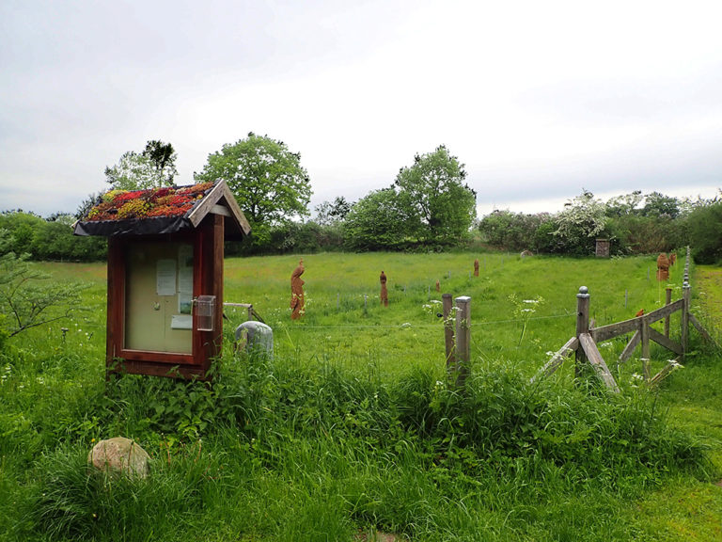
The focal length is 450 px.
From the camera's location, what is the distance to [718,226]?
22.6 metres

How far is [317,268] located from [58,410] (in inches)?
949

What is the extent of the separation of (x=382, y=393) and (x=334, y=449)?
907 mm

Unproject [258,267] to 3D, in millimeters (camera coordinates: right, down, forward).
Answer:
(-6541, -211, 28719)

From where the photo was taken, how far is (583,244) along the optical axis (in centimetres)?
3394

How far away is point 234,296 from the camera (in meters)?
19.2

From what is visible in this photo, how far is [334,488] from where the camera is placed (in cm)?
353

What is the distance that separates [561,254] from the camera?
1353 inches

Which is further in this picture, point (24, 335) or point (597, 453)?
point (24, 335)

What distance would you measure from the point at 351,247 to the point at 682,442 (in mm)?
40194

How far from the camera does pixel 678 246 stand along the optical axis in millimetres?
31172

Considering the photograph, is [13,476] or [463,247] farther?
[463,247]

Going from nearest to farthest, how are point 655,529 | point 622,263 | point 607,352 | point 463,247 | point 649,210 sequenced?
point 655,529, point 607,352, point 622,263, point 463,247, point 649,210

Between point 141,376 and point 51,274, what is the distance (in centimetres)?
512

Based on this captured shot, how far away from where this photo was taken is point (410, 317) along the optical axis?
46.5ft

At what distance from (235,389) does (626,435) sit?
3847 mm

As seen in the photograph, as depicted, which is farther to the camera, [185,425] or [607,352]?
[607,352]

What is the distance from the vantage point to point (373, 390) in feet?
15.6

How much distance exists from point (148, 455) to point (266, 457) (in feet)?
3.29

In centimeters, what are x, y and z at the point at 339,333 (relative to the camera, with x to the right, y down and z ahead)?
(-56, 166, 1191)

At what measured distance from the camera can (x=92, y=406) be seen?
4.82 meters

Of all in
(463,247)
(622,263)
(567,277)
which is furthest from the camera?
(463,247)

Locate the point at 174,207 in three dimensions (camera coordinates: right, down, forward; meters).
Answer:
(-2.02, -0.69, 4.86)
